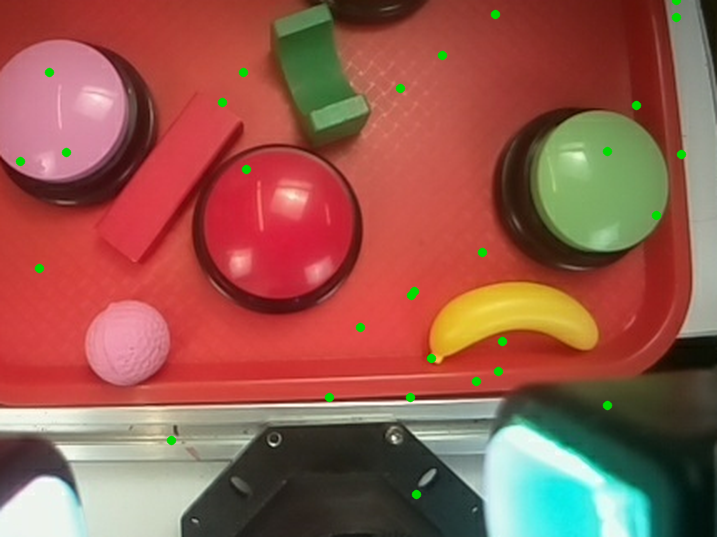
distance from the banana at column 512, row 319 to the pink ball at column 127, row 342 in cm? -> Around 20.0cm, point to point.
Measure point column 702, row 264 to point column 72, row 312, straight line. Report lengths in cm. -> Around 37.3cm.
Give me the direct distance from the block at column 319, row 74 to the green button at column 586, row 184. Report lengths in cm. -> 15.2cm or so.
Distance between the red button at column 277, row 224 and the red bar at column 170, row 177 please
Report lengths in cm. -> Roughly 6.8cm.
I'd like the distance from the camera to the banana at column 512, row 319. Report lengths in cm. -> Somewhere near 29.8cm.
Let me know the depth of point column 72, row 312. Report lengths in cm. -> The depth is 29.5cm.
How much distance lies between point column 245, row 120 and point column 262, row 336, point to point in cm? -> Straight line: 12.4cm.
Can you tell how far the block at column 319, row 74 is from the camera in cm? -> That's 30.4cm.
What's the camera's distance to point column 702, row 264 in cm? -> Maybe 34.4cm.
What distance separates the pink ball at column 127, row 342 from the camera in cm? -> I'd estimate 26.9cm.
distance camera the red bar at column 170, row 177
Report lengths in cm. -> It's about 29.3cm away.
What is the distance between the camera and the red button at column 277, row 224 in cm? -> 28.0cm or so.
